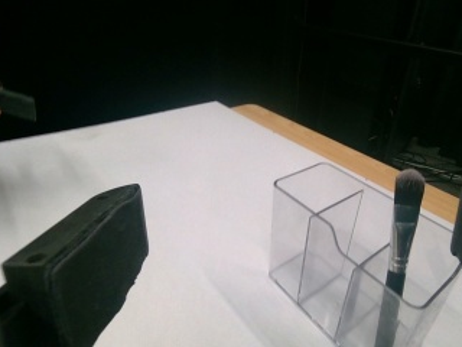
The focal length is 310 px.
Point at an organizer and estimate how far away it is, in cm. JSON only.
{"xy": [332, 213], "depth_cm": 23.4}
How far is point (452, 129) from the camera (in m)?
1.91
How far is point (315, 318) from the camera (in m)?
0.25
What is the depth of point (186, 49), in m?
1.07
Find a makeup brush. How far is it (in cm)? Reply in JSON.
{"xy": [409, 180], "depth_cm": 21.3}
